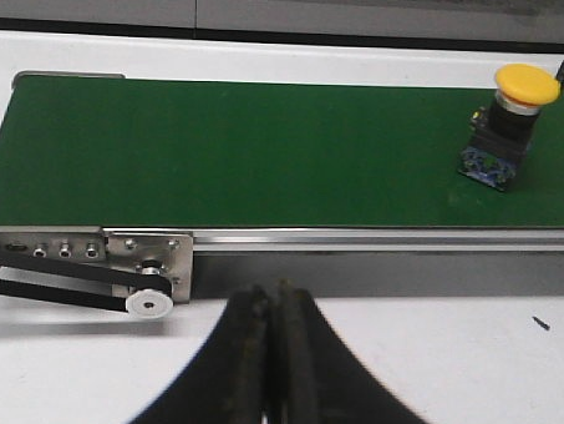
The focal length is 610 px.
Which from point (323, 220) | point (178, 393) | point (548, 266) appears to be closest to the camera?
point (178, 393)

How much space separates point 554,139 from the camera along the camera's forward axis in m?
0.46

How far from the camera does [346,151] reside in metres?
0.42

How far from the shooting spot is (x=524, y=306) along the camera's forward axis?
17.15 inches

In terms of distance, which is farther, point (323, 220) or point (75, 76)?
point (75, 76)

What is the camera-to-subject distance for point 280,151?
0.41 meters

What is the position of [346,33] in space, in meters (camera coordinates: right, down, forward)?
(0.069, -0.190, 0.645)

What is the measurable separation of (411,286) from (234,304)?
34.2cm

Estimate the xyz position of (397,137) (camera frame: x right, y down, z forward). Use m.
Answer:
(0.083, -0.053, 0.438)

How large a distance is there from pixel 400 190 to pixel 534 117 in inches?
3.70

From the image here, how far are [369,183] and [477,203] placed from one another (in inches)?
2.77

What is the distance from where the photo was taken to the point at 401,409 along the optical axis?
0.08m

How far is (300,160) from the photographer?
0.41 m

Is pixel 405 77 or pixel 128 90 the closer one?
pixel 128 90

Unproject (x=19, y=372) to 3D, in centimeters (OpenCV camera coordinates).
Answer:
(-15.3, 9.3, 35.8)

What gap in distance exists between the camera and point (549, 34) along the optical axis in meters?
0.67

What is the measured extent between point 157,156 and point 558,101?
1.043 ft

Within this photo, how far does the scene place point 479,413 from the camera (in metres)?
0.38

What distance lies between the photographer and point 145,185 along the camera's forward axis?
0.38 meters

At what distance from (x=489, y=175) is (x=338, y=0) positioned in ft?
0.94

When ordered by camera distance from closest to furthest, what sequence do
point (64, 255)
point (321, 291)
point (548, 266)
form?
point (64, 255) → point (321, 291) → point (548, 266)

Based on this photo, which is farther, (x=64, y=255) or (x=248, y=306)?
(x=64, y=255)

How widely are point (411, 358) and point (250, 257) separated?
0.421 feet
